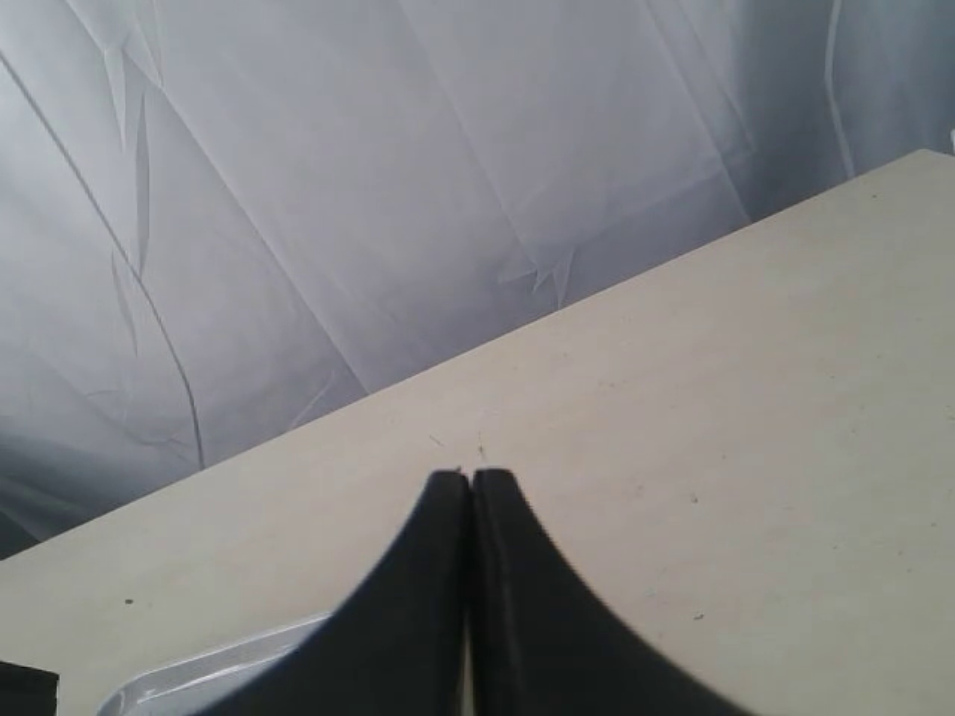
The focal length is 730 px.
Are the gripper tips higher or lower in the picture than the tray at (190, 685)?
The gripper tips are higher in the picture.
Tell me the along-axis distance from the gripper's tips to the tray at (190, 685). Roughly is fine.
The tray at (190, 685): 26 centimeters.
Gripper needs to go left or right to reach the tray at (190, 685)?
Left, judging by the image.
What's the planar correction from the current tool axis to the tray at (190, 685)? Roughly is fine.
Move the gripper 17 centimeters to the left and 30 centimeters down.
